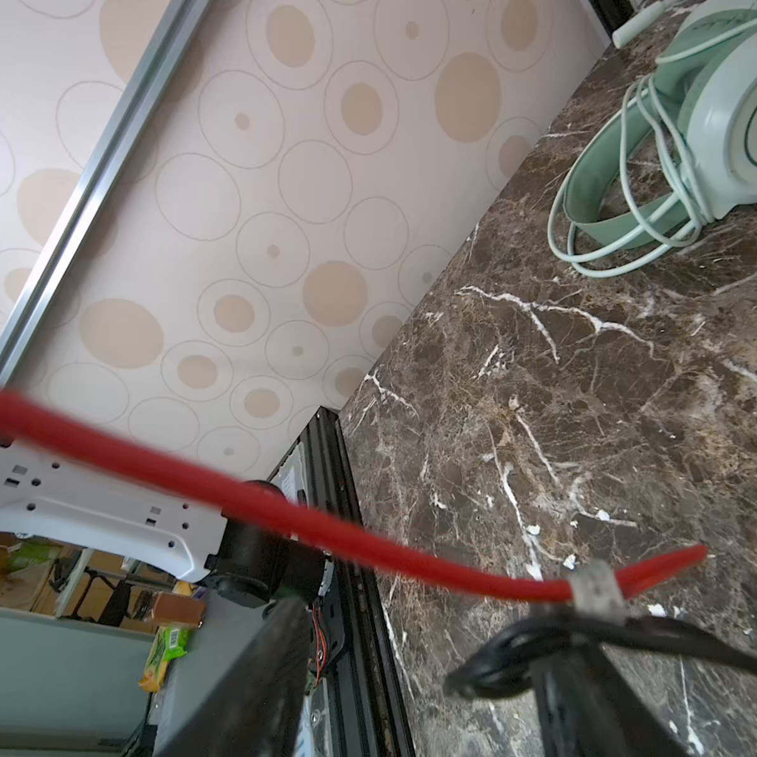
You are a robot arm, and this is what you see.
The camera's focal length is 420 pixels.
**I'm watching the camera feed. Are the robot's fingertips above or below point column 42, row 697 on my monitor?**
The robot's fingertips appear above point column 42, row 697 in the shot.

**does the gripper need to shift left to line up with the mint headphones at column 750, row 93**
Nope.

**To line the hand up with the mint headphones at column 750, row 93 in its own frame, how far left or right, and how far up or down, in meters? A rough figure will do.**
Move the gripper 0.21 m right and 0.11 m up.

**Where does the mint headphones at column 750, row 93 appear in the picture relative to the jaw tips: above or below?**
In the picture, the mint headphones at column 750, row 93 is above the jaw tips.

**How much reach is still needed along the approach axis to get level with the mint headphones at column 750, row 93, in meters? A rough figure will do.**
I'd say 0.24 m.

